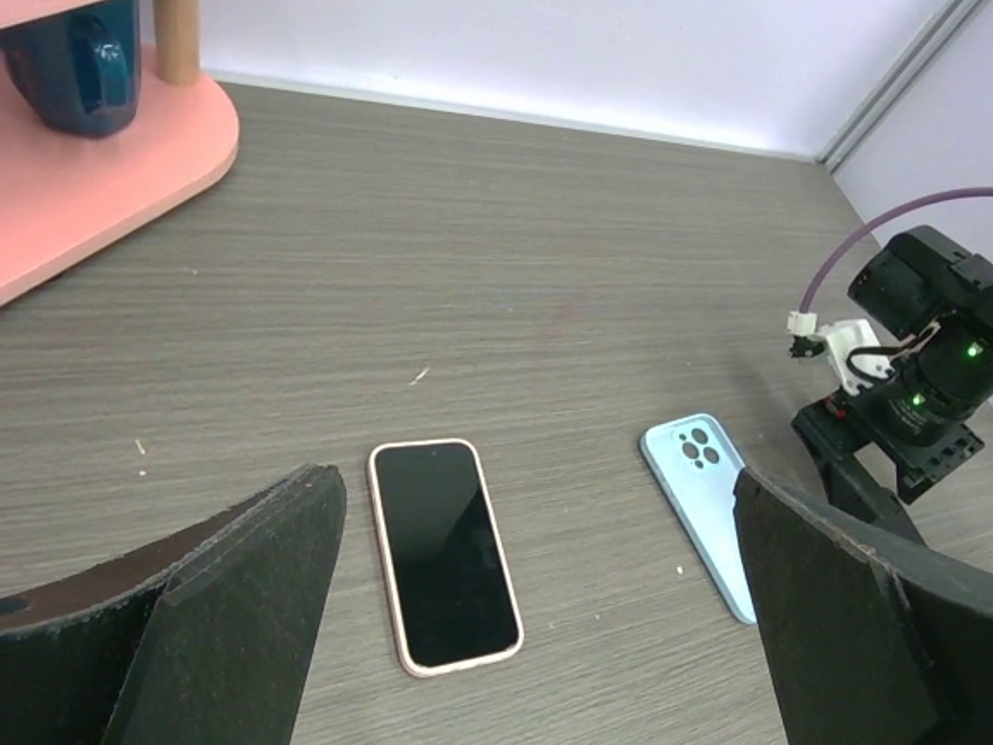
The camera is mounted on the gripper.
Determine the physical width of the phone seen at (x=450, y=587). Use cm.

7.7

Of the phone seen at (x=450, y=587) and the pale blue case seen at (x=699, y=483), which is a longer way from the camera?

pale blue case

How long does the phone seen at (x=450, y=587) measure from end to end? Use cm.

14.9

